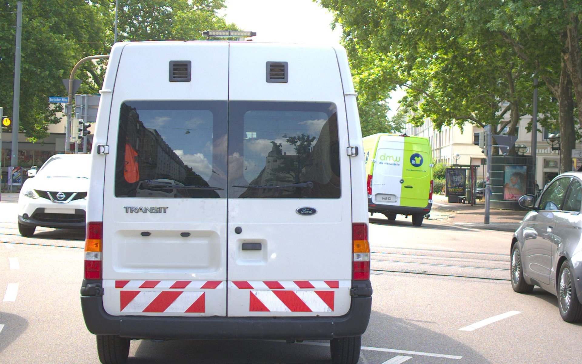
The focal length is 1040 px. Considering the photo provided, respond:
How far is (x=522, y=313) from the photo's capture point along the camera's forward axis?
10.8 m

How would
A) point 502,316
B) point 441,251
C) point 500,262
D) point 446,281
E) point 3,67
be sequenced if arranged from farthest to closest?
point 3,67 → point 441,251 → point 500,262 → point 446,281 → point 502,316

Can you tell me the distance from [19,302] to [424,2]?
1212 inches

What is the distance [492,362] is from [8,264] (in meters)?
8.26

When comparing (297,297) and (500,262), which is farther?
(500,262)

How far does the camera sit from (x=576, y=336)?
9.41 m

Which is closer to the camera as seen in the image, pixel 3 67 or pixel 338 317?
pixel 338 317

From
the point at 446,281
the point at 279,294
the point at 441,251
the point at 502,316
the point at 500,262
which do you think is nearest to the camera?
the point at 279,294

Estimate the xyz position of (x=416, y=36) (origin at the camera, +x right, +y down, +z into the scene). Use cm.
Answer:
(528, -583, 4305)

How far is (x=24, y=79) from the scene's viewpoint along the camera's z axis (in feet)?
174

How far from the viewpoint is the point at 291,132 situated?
928cm

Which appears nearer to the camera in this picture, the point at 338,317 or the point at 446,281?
the point at 338,317

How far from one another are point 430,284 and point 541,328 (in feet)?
10.9

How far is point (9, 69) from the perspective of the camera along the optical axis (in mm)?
62503

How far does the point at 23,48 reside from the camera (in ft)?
169

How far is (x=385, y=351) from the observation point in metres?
8.36

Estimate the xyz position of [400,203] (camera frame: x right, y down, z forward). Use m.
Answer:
(3.15, 0.71, 29.41)

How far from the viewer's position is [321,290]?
6.78 m

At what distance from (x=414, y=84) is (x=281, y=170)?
53.8 meters

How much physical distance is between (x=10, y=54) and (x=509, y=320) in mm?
44505

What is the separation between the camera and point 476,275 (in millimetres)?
14452

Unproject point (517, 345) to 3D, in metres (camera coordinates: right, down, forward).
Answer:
(1.95, 1.42, 8.86)

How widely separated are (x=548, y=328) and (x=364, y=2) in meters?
26.7
